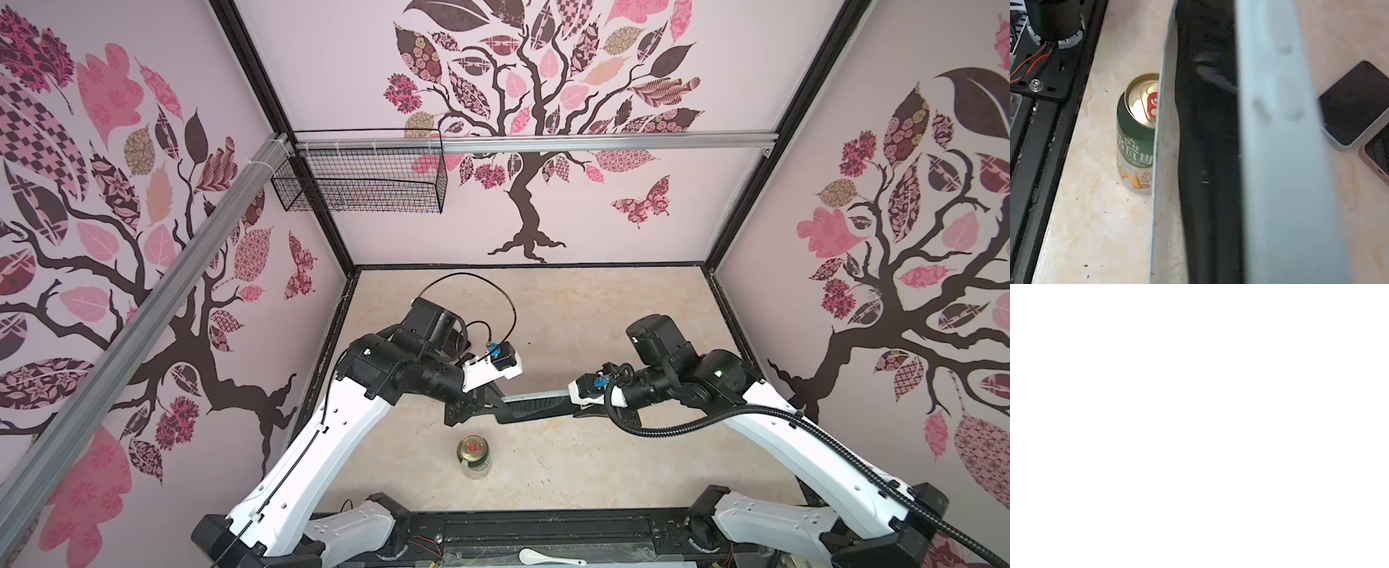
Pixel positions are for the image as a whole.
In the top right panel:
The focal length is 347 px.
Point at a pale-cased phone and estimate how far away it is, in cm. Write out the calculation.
Position in the image: (1357, 103)
Endpoints: (1334, 84), (1372, 124)
Apparent size = √((1372 - 1334)² + (124 - 84)²) = 55 px
Actual size ≈ 7.1 cm
Depth = focal length · actual size / apparent size = 347 · 7.1 / 55 = 44.8 cm
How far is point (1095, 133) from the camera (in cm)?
40.2
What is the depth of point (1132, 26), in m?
0.477
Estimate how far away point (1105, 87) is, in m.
0.429
